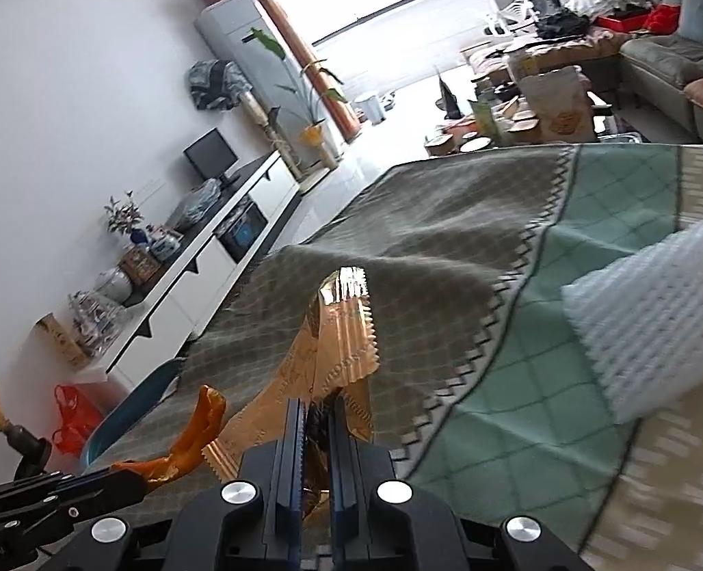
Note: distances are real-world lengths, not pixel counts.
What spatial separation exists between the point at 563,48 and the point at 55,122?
2645mm

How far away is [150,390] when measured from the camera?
46.9 cm

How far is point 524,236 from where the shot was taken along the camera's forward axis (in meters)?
0.241

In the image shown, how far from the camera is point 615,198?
234 mm

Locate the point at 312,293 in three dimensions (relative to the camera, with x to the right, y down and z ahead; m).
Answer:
(-0.028, 0.005, 0.303)

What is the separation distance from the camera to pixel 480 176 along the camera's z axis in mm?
322

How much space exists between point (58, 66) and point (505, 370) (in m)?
2.659

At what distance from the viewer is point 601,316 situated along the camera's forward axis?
16.1 cm

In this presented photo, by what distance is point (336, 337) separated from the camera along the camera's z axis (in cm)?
13.1

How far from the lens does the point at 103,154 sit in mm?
1952

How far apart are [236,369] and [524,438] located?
19.9cm

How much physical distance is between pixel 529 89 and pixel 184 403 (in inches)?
40.67

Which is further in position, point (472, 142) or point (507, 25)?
point (507, 25)

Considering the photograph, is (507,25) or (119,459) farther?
(507,25)

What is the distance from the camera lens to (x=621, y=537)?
0.103 m

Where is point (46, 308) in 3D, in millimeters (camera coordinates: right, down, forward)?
(-1346, 88, 1513)

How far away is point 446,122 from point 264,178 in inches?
59.75

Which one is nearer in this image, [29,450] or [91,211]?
[29,450]

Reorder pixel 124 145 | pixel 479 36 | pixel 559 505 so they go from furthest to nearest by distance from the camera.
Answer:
pixel 479 36, pixel 124 145, pixel 559 505

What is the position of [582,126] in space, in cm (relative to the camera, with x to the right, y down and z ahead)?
(59.0, -40.1, 89.6)

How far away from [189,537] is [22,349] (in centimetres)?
189.0

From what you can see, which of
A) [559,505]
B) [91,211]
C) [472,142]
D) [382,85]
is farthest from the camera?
[382,85]

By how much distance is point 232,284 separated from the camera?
6.972 feet
